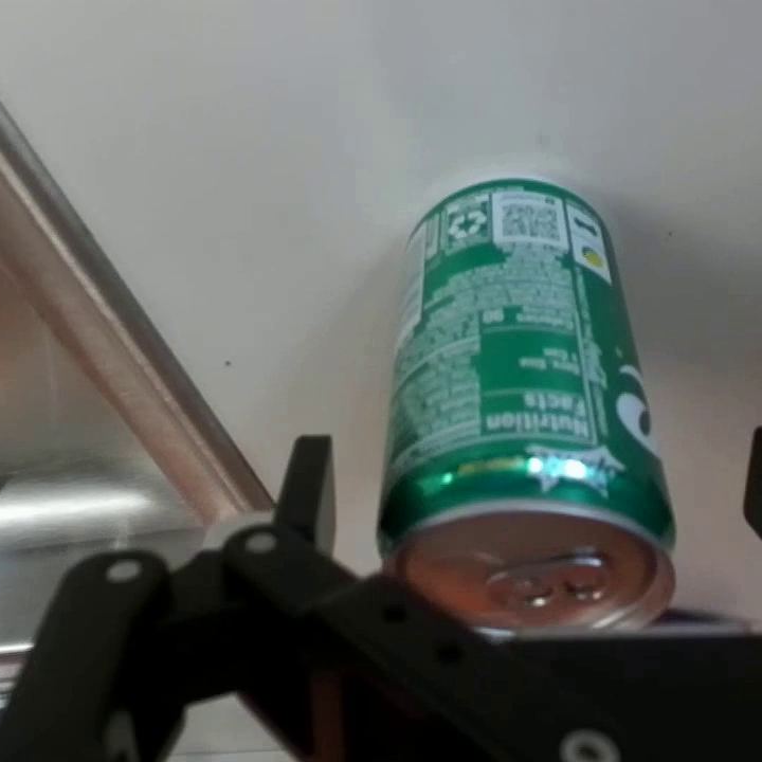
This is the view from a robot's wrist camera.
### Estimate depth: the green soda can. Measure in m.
The depth is 0.131 m.

